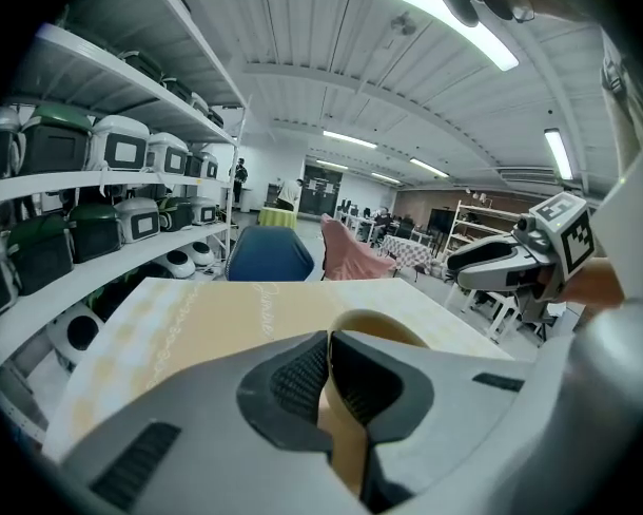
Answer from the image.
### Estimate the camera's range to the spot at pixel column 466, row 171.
121.1 inches or so.

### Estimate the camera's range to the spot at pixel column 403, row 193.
200.8 inches or so.

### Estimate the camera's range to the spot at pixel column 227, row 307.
10.9 inches or so.

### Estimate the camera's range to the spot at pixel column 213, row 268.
56.5 inches or so.

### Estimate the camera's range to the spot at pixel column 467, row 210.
130.6 inches or so.

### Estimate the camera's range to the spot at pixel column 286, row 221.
101.7 inches or so.

